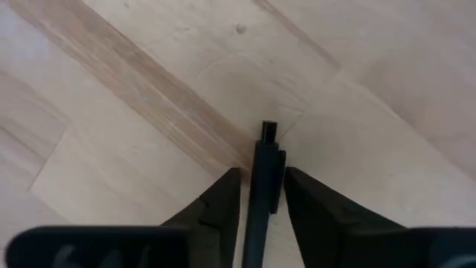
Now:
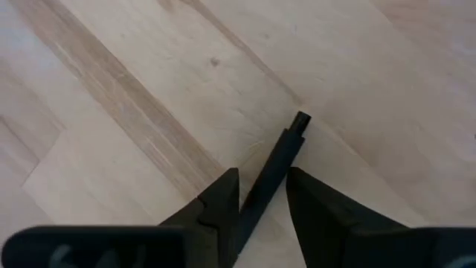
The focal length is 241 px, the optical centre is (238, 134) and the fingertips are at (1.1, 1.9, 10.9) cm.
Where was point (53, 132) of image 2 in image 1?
[57, 126]
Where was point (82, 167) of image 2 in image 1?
[98, 160]
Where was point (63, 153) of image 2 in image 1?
[73, 149]
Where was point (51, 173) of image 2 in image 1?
[62, 172]
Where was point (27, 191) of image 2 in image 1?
[35, 193]
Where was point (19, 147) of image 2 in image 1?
[19, 148]
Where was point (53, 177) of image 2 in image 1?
[65, 176]
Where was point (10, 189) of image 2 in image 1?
[14, 193]
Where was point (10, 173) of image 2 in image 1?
[13, 178]
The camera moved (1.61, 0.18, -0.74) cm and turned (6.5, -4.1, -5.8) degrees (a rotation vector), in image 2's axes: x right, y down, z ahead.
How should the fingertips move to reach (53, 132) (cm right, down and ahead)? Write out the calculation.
Match in image 1: (57, 126)
Lens distortion: small
With the camera's turn undone = (57, 126) rotated by (-6.5, 4.1, 5.8) degrees = (83, 137)
Disparity in x = 83 - 53 = 30 px
Pixels from centre = 83 - 238 = -155 px
Depth = (focal length × move right - pixels from centre × move ahead) / disparity = (241 × 1.61 - (-155) × (-0.74)) / 30 = (388.01 - 114.7) / 30 = 273.31 / 30 = 9.1 cm
Right of the camera = (x - centre x) × depth / focal length = (53 - 238) × 9.1 / 241 = -7.0 cm
Down from the camera = (y - centre y) × depth / focal length = (132 - 134) × 9.1 / 241 = -0.1 cm
Offset = (right, down, depth) - fingertips = (-7.0, -0.1, 9.1) - (1.1, 1.9, 10.9) = (-8.1, -2.0, -1.8) cm
Between the fingers? no
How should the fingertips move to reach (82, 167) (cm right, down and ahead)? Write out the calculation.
Match in image 1: (98, 160)
Lens distortion: small
With the camera's turn undone = (98, 160) rotated by (-6.5, 4.1, 5.8) degrees = (115, 173)
Disparity in x = 115 - 82 = 33 px
Pixels from centre = 115 - 238 = -123 px
Depth = (focal length × move right - pixels from centre × move ahead) / disparity = (241 × 1.61 - (-123) × (-0.74)) / 33 = (388.01 - 91.02) / 33 = 296.99 / 33 = 9.0 cm
Right of the camera = (x - centre x) × depth / focal length = (82 - 238) × 9.0 / 241 = -5.8 cm
Down from the camera = (y - centre y) × depth / focal length = (167 - 134) × 9.0 / 241 = 1.2 cm
Offset = (right, down, depth) - fingertips = (-5.8, 1.2, 9.0) - (1.1, 1.9, 10.9) = (-6.9, -0.7, -1.9) cm
Between the fingers? no
